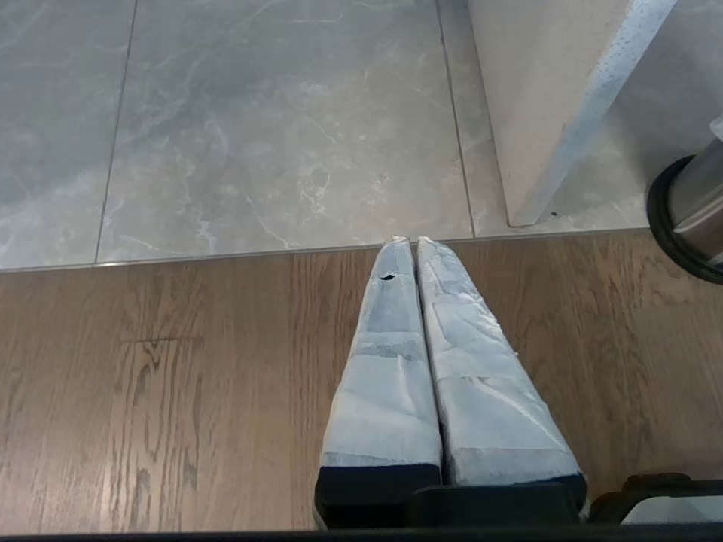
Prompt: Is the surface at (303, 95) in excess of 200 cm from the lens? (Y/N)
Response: N.

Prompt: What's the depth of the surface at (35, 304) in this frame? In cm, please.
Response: I'd say 78.3 cm.

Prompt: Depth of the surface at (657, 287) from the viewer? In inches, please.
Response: 30.0 in or so.

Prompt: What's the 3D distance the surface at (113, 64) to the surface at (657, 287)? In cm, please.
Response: My estimate is 107.9 cm.

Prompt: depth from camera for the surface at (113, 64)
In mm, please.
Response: About 979 mm from the camera.

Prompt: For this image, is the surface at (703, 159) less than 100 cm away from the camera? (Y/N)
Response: Y.

